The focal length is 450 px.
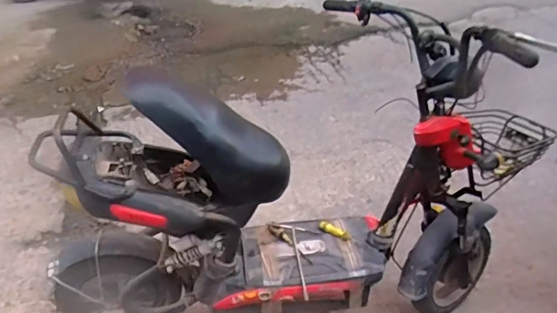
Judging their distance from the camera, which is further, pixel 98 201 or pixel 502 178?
pixel 502 178

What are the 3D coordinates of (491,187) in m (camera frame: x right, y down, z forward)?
(0.652, 0.096, 1.388)

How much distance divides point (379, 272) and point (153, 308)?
2.317 feet

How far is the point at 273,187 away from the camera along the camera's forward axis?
1.22m

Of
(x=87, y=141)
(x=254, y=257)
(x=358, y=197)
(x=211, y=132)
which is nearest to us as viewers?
(x=211, y=132)

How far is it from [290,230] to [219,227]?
1.268 feet

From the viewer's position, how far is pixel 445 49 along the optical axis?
4.025 feet

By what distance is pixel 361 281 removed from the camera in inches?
55.48

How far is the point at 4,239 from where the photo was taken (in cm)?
199.1

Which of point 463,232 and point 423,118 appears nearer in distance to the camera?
point 423,118

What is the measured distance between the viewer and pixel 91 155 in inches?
46.58

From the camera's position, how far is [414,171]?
1319 mm

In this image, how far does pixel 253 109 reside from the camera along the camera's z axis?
296.1 cm

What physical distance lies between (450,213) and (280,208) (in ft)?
3.01

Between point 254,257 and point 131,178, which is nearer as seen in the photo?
point 131,178

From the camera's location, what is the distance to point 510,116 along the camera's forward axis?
1530 mm

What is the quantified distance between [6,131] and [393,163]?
2159 mm

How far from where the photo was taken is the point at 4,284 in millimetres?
1744

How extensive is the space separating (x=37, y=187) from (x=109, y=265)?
1.06 metres

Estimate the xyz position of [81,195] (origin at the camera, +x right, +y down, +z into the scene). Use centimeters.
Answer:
(-45.7, 9.0, 105.1)

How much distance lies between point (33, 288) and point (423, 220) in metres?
1.51

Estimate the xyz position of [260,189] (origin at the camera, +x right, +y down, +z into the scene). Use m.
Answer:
(-0.047, 0.086, 1.196)

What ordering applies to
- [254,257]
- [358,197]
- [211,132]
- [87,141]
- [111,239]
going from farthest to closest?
[358,197]
[254,257]
[111,239]
[87,141]
[211,132]
